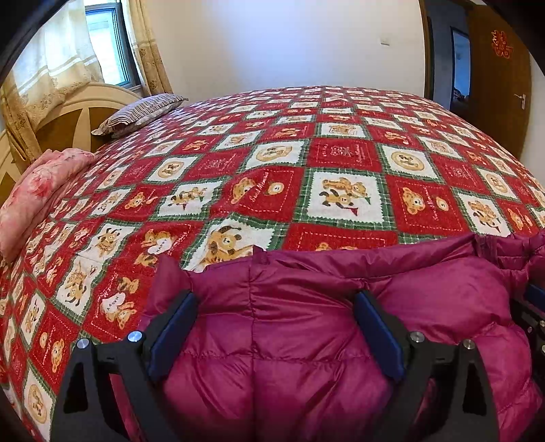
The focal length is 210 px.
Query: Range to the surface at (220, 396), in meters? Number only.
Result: 0.066
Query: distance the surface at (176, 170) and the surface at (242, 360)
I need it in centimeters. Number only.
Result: 33.0
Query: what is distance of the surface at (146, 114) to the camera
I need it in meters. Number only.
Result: 0.897
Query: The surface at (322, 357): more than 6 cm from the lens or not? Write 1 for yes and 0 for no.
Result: 1
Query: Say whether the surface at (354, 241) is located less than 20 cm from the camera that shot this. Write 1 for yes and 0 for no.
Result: 1
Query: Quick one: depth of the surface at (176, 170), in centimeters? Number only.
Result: 32.1
